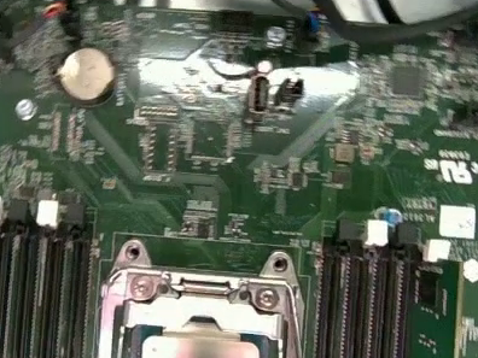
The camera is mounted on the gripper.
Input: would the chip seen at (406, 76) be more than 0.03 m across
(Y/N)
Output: N.
